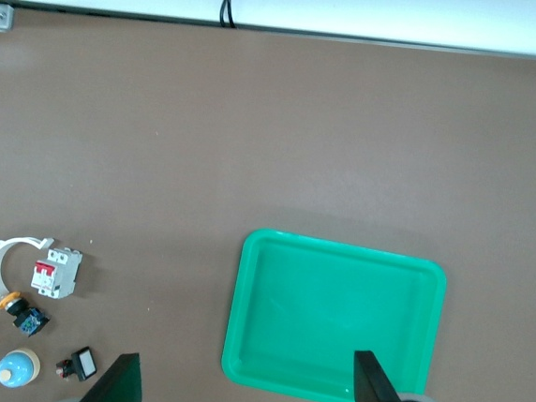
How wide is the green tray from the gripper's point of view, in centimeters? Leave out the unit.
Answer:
33.2
